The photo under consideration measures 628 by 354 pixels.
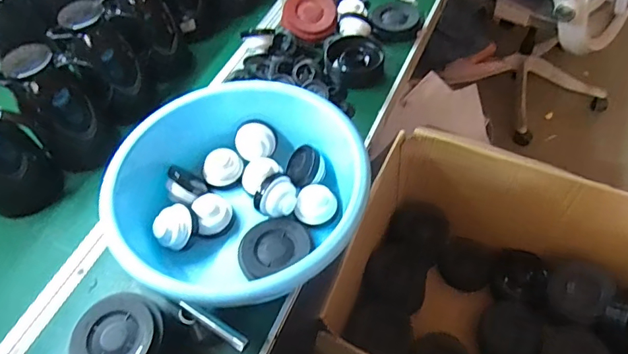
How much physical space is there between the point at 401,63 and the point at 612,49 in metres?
1.193

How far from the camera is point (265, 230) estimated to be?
0.750 meters

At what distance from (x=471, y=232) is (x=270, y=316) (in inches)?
23.09

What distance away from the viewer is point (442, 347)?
3.085ft

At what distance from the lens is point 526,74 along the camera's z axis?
65.40 inches

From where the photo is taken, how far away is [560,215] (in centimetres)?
88.2

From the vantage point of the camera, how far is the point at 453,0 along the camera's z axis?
1554mm

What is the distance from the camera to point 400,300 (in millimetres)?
974

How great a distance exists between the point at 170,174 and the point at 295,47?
377 millimetres

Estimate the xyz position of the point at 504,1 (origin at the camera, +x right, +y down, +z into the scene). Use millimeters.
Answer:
(555, -510, 1337)

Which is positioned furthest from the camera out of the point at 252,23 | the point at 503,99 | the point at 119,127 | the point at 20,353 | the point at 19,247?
the point at 503,99

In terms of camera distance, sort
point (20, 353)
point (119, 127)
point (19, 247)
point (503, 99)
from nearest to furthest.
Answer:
point (20, 353)
point (19, 247)
point (119, 127)
point (503, 99)

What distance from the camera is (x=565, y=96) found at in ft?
5.447

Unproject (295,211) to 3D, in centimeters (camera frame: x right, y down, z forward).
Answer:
(-3.1, 5.8, 76.1)

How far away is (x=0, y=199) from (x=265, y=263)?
481 mm

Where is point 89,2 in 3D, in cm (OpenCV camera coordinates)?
(-37.3, -28.8, 77.5)

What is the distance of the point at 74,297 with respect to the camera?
2.366ft

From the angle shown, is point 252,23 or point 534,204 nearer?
point 534,204

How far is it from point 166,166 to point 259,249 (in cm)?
21.1

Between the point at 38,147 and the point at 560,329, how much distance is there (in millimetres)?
1020

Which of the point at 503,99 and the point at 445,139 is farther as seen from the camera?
the point at 503,99

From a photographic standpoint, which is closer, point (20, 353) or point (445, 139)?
point (20, 353)

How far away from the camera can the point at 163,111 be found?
0.739 m
